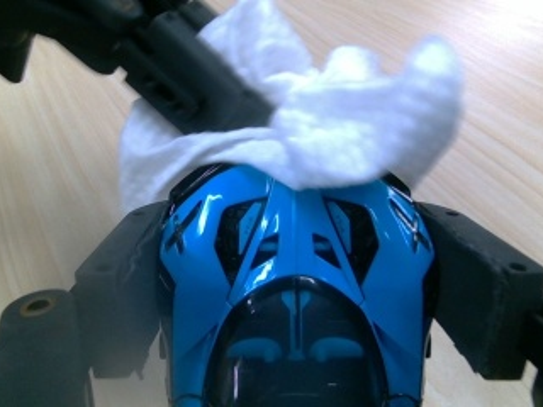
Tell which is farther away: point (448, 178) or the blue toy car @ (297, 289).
Point (448, 178).
